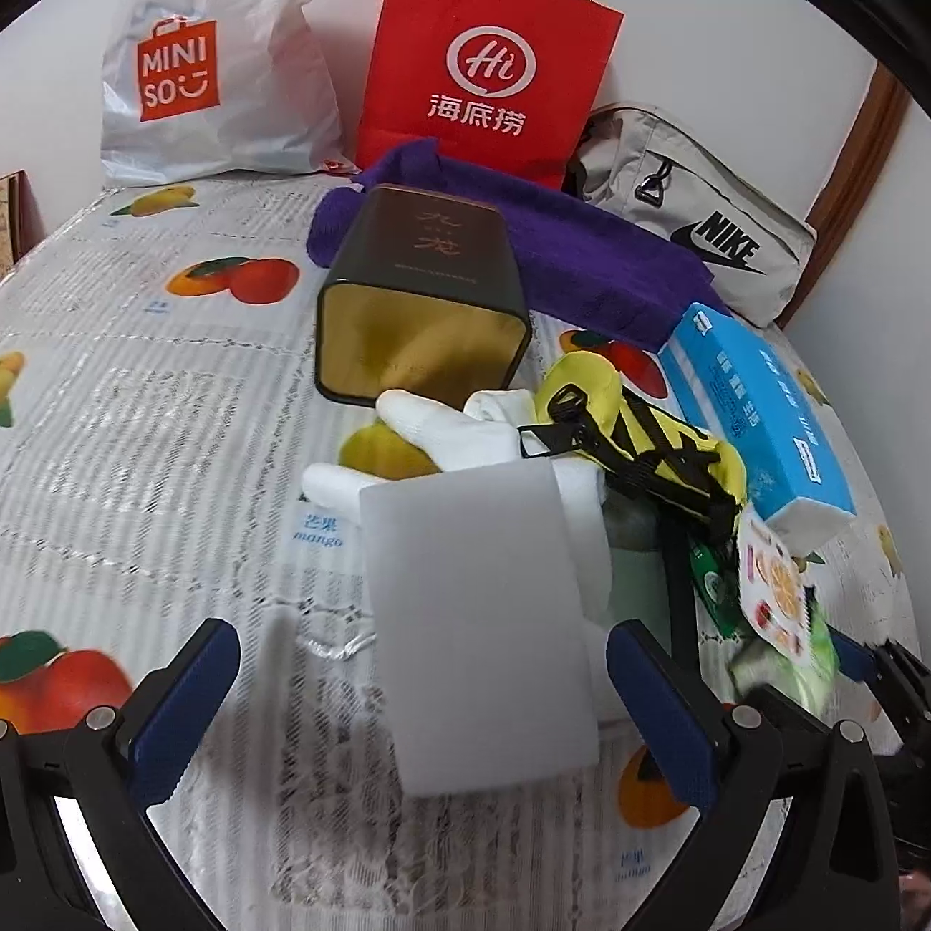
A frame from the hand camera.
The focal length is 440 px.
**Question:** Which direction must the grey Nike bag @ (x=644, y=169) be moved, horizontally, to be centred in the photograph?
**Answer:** left

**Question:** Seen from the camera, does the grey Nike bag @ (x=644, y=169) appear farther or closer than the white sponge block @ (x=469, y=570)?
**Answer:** farther

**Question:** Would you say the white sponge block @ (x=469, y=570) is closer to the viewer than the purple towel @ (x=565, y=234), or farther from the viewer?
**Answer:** closer

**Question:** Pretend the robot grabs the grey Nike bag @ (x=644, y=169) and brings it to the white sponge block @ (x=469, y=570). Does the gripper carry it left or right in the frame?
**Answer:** left

